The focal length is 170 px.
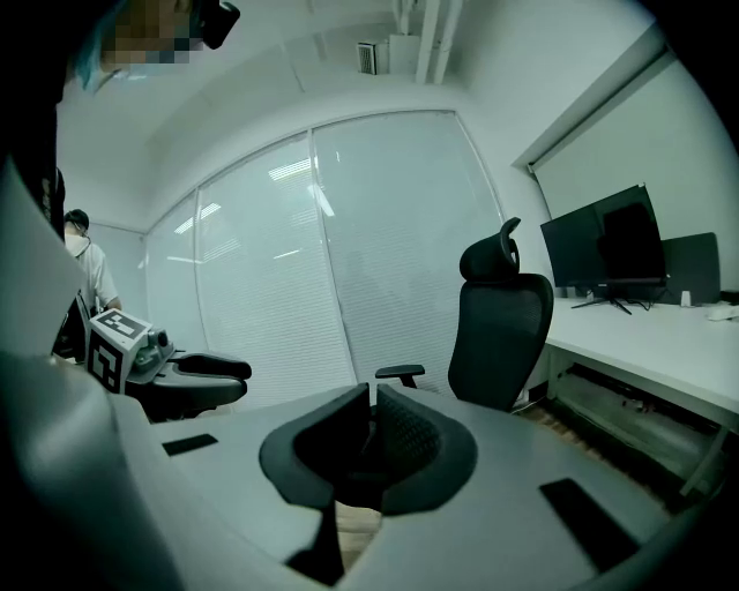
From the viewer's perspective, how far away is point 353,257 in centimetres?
107.2

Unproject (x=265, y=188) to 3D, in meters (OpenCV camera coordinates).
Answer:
(-0.823, -0.839, 1.108)

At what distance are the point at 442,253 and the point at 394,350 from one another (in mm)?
691

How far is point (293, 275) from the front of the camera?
1.088 metres

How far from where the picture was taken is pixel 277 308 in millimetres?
1094

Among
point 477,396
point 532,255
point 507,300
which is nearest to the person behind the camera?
point 507,300

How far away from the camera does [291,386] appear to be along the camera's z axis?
109.4 cm

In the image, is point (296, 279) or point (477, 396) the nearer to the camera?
point (477, 396)

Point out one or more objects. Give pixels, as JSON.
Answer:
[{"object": "person", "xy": [97, 270]}]

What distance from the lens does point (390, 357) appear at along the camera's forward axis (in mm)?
1070

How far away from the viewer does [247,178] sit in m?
1.124

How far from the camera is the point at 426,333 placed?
3.486 ft

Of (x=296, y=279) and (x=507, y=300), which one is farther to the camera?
(x=296, y=279)

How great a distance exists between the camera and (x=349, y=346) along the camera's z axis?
107.8cm

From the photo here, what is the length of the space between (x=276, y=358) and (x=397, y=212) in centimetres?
128.0

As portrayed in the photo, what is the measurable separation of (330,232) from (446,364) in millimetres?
1144

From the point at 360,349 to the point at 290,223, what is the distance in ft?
3.181

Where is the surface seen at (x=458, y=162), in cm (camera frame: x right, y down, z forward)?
(66.6, -102.5, 105.4)
